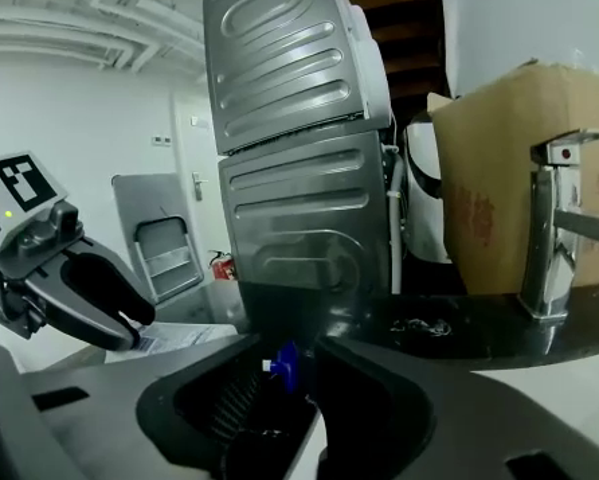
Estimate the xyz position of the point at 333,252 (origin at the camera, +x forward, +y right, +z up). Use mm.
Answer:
(545, 92, -32)

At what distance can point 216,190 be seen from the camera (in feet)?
7.792

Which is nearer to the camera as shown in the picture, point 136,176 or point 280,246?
point 280,246

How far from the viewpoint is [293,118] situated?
1.595 ft

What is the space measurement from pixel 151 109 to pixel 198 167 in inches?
32.17

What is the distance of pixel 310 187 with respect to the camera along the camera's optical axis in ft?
1.715

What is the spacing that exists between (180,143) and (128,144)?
59.3cm

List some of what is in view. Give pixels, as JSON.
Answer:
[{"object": "blue cap", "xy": [282, 366]}]

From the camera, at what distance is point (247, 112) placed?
52.9 cm

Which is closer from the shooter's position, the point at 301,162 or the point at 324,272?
the point at 301,162

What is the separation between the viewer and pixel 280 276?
0.638 metres

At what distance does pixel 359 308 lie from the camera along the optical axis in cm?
23.9

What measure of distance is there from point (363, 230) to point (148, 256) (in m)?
1.686

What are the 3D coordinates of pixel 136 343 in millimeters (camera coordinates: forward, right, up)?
(131, -136, -89)

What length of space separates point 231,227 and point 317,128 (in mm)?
417

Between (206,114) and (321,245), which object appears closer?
(321,245)

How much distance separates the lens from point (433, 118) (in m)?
0.503

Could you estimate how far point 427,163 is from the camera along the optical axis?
0.928m
